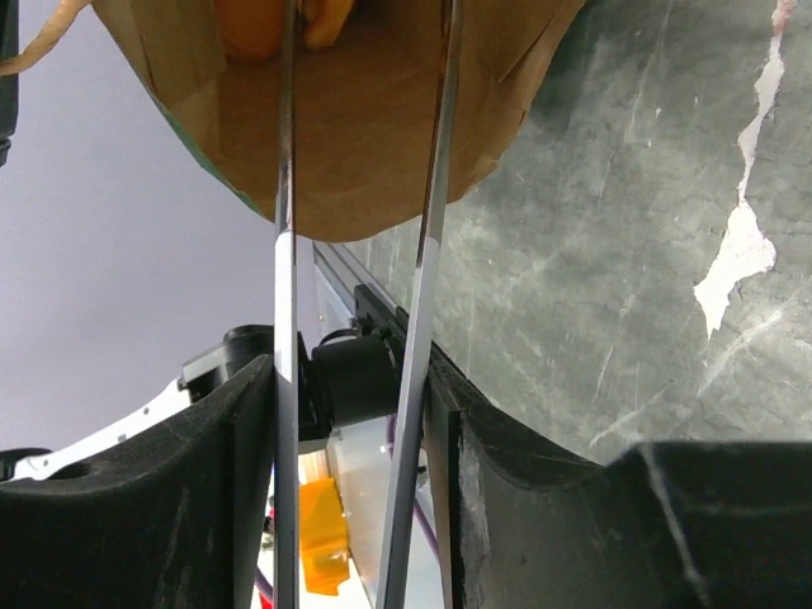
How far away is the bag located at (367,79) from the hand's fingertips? 0.176 m
